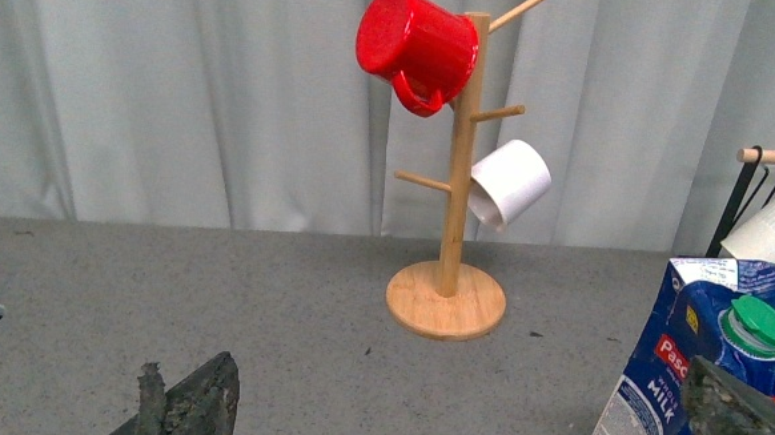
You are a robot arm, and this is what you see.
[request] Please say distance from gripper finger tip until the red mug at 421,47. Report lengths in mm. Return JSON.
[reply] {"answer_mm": 327}
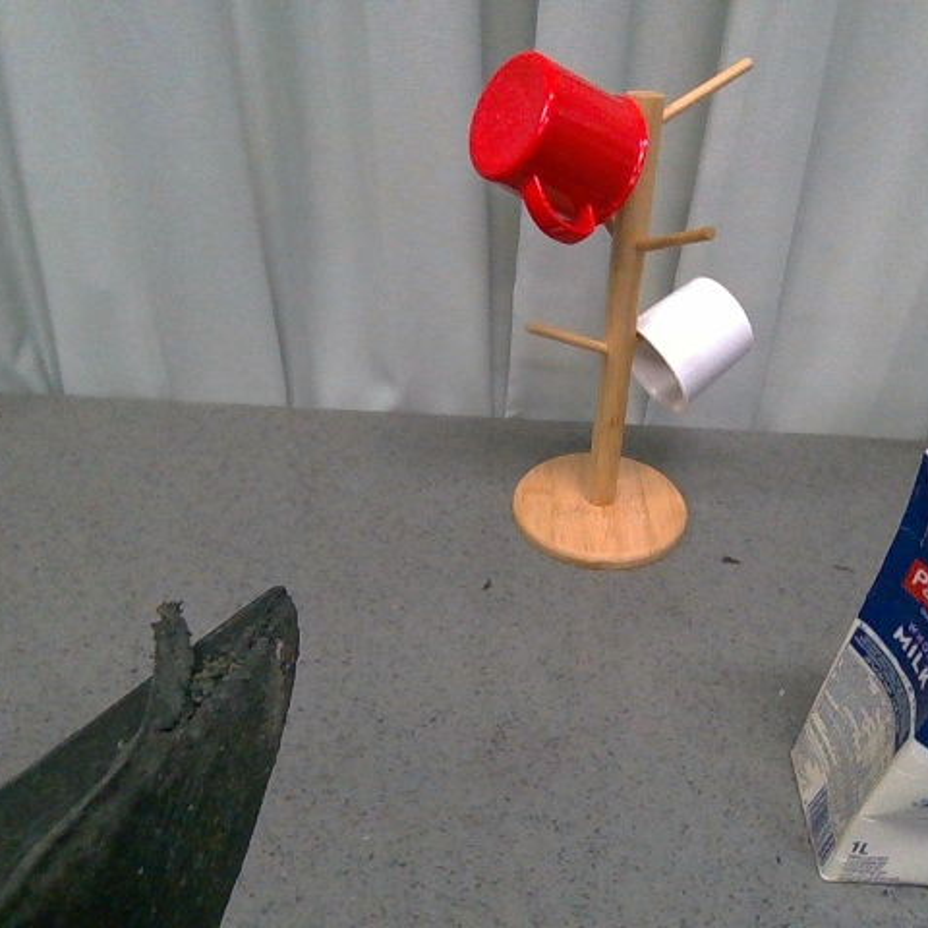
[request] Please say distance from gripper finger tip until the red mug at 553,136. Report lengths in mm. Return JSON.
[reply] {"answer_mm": 325}
